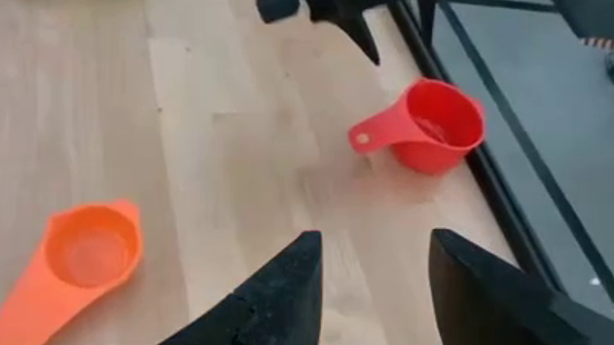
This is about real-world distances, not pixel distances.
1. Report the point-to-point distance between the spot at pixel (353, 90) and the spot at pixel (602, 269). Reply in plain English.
Best guess: 160 cm.
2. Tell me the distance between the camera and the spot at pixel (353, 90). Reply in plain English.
52 cm or so.
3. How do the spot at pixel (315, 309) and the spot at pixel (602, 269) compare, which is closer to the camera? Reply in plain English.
That's the spot at pixel (315, 309).
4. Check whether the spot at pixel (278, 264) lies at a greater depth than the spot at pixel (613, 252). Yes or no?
No.
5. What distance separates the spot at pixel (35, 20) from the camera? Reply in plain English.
It's roughly 45 cm from the lens.
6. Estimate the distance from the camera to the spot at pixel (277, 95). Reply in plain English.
49 cm.
